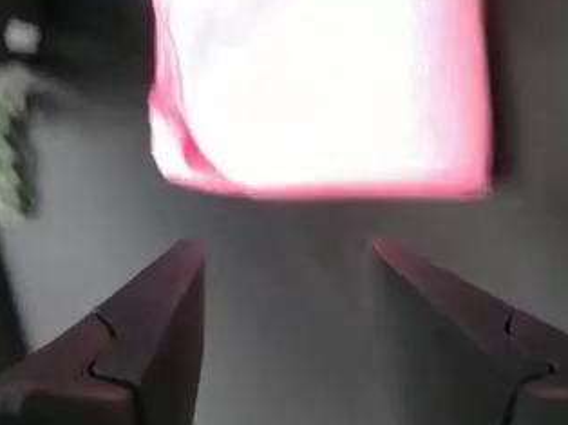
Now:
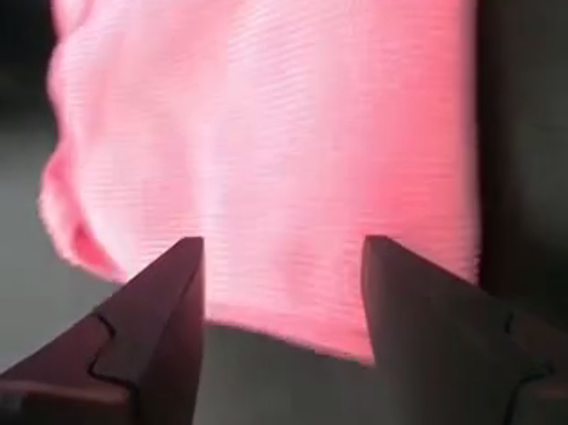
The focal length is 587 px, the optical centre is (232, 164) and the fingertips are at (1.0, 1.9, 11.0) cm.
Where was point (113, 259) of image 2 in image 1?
[216, 168]
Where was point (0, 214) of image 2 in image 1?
[91, 163]
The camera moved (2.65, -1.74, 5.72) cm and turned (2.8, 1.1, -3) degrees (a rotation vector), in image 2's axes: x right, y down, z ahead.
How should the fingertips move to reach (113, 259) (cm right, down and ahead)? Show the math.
In image 1: (216, 168)
Lens distortion: small
Corrected for the turn = (216, 168) rotated by (-2.8, -1.1, 3) degrees = (204, 196)
Shift in x = 204 − 113 = 91 px
Pixels from centre = 204 − 232 = -28 px
Depth = (focal length × move right − pixels from centre × move ahead) ÷ shift = (587 × 2.65 − (-28) × 5.72) ÷ 91 = (1555.55 − (-160.16)) ÷ 91 = 1715.71 ÷ 91 = 18.9 cm
Right of the camera = (x − centre x) × depth ÷ focal length = (113 − 232) × 18.9 ÷ 587 = -3.8 cm
Down from the camera = (y − centre y) × depth ÷ focal length = (259 − 164) × 18.9 ÷ 587 = 3.1 cm
Offset = (right, down, depth) − fingertips = (-3.8, 3.1, 18.9) − (1.0, 1.9, 11.0) = (-4.8, 1.2, 7.9) cm
Between the fingers? no
